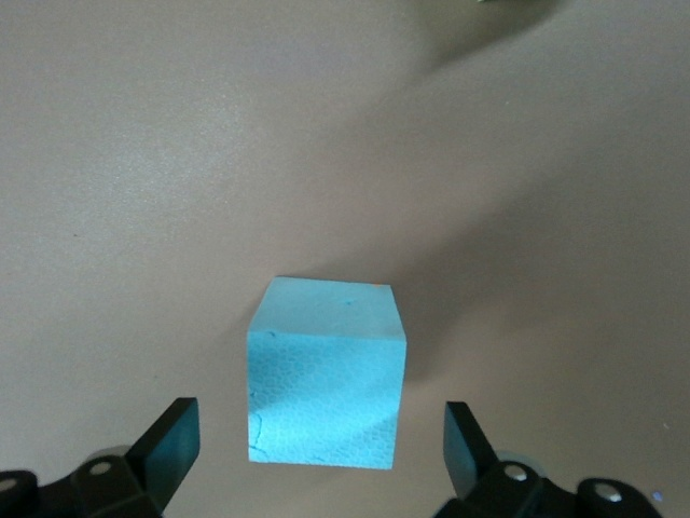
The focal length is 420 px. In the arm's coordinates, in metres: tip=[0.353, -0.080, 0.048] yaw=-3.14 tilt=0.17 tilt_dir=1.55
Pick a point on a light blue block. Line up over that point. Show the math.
Light blue block: at (327, 372)
Where the gripper would land: (322, 421)
Gap right in the picture ~ 0.002 m
Gap up in the picture ~ 0.024 m
Picture right, in the arm's axes = (cos(yaw), sin(yaw)) = (cos(-3.14), sin(-3.14)) = (-1.000, -0.002)
Picture up, in the arm's axes = (-sin(yaw), cos(yaw)) = (0.002, -1.000)
Move = gap right * picture right + gap up * picture up = 0.002 * (-1.000, -0.002) + 0.024 * (0.002, -1.000) = (-0.002, -0.024) m
Goal = tip + move = (0.353, -0.080) + (-0.002, -0.024) = (0.351, -0.104) m
Distance to move = sqrt((-0.002)**2 + (-0.024)**2) = 0.024 m
Lined up already (within 0.02 m)? 0.024 >= 0.02, so no
